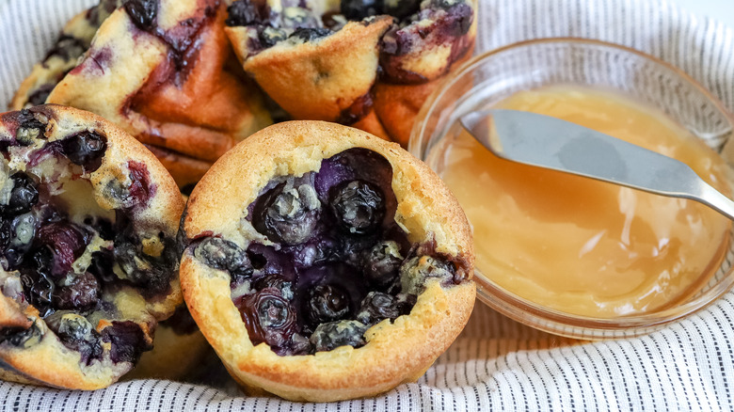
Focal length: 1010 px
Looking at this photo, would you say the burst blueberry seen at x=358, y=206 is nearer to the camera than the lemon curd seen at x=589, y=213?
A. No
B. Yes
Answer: B
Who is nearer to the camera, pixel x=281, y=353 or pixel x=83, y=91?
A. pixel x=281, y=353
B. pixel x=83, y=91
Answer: A
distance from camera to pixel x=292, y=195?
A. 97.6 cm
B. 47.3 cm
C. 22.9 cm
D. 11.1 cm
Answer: C
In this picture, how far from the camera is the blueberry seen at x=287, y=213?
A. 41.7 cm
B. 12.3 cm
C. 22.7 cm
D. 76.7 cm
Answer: C
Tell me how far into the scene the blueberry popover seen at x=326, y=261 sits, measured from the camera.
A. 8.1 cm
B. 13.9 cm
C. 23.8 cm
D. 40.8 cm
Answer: C
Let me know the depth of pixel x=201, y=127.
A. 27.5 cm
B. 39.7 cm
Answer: A
